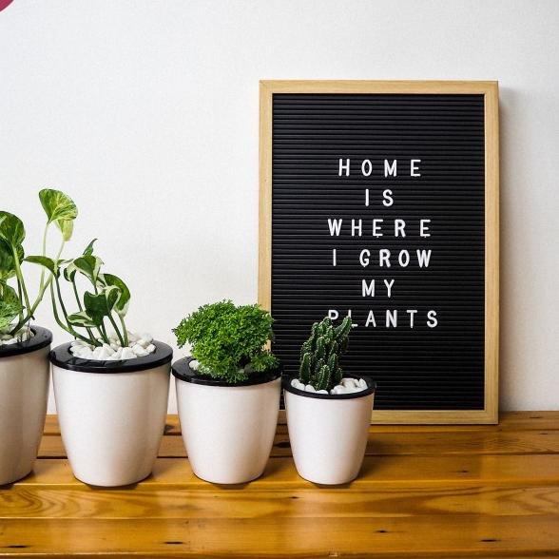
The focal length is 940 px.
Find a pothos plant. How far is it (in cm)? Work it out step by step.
Position in the image: (90, 300)
Endpoints: (69, 260), (123, 346)
Apparent size = √((123 - 69)² + (346 - 260)²) = 102 px
Actual size ≈ 11.4 cm
Distance from the camera = focal length × actual size / apparent size = 940 × 11.4 / 102 = 105.1 cm
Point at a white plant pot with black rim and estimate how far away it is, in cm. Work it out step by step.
Position in the image: (111, 414)
Endpoints: (109, 486), (111, 362)
Apparent size = √((111 - 109)² + (486 - 362)²) = 124 px
Actual size ≈ 13.5 cm
Distance from the camera = focal length × actual size / apparent size = 940 × 13.5 / 124 = 102.3 cm
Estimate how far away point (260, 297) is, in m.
1.23
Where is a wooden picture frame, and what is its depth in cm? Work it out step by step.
Position in the image: (489, 225)
Endpoints: (340, 83), (494, 422)
Apparent size = √((494 - 340)² + (422 - 83)²) = 372 px
Actual size ≈ 48.5 cm
Distance from the camera = focal length × actual size / apparent size = 940 × 48.5 / 372 = 122.6 cm
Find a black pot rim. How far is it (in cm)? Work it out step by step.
Position in the image: (110, 366)
Endpoints: (50, 361), (172, 358)
Apparent size = √((172 - 50)² + (361 - 358)²) = 122 px
Actual size ≈ 13.3 cm
Distance from the camera = focal length × actual size / apparent size = 940 × 13.3 / 122 = 102.5 cm
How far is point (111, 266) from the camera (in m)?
1.25
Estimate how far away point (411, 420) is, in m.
1.23
